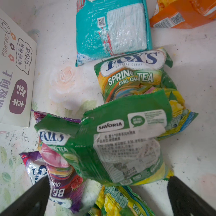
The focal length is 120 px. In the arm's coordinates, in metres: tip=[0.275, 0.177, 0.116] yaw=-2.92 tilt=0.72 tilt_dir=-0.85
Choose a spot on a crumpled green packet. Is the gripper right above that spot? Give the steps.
Crumpled green packet: pixel (126, 140)
Going straight down, the gripper lands at: (114, 177)
Gap right in the image ≈ 0.016 m
Gap up in the image ≈ 0.031 m
Image right, in the arm's axes = (cos(yaw), sin(yaw)) = (cos(-2.92), sin(-2.92)) = (-0.976, -0.220)
Image up, in the arm's axes = (-sin(yaw), cos(yaw)) = (0.220, -0.976)
Move = gap right × image right + gap up × image up = 0.016 × (-0.976, -0.220) + 0.031 × (0.220, -0.976) = (-0.009, -0.034) m
New position = tip + move = (0.275, 0.177) + (-0.009, -0.034) = (0.266, 0.143) m
Length of the move = √((-0.009)² + (-0.034)²) = 0.035 m
Lined up (within 0.02 m)? 0.035 ≥ 0.02, so no
